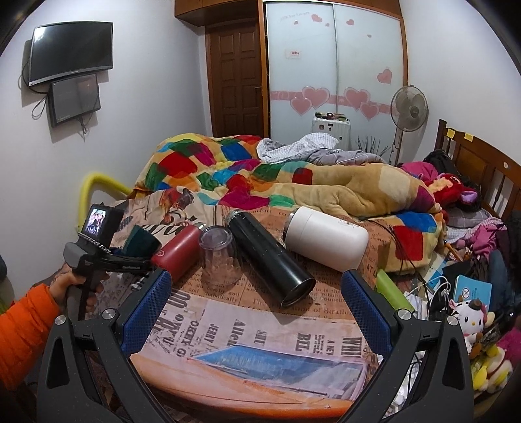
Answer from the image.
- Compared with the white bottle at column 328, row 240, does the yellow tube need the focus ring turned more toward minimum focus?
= no
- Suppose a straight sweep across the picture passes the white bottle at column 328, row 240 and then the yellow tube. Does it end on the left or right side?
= left
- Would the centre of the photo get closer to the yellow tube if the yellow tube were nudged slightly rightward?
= yes
